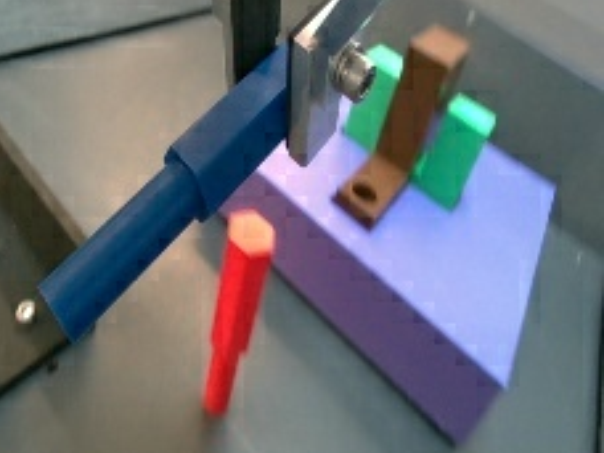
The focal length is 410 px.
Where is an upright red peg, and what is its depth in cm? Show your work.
Pixel: (234, 313)
Edges: (223, 414), (255, 210)
Size in the image = √((255 - 223)² + (414 - 210)²) = 206 px
Actual size ≈ 10.3 cm
Depth = focal length × actual size / size in the image = 410 × 10.3 / 206 = 20.5 cm
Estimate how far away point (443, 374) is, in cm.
24.5
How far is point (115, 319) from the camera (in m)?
0.260
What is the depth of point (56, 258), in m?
0.247
